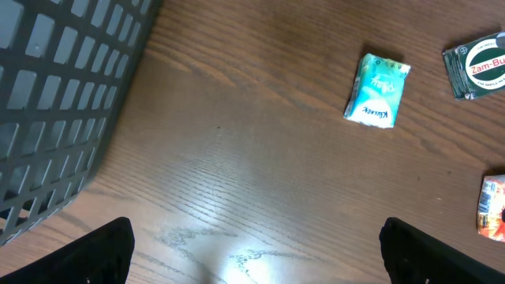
To touch the green packet at x=474, y=60, the robot must shift its gripper two hundred forty-eight millimetres to the right, thirty millimetres up and two hundred twenty-seven millimetres forward.
